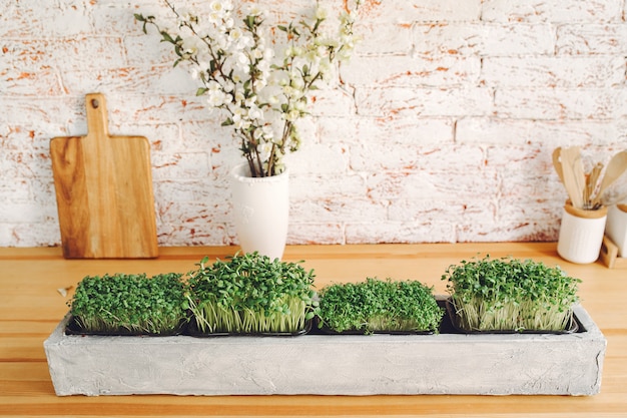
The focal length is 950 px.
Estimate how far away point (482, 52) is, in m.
1.40
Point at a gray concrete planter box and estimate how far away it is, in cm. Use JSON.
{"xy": [329, 362], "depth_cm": 116.0}
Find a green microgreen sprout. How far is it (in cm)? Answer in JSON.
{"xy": [511, 295], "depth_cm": 115.4}
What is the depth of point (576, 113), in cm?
143.1
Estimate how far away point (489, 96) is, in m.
1.42
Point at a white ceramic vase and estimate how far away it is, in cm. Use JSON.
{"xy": [260, 211], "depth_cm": 137.8}
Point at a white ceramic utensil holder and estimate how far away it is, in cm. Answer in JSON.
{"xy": [581, 234], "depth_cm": 141.2}
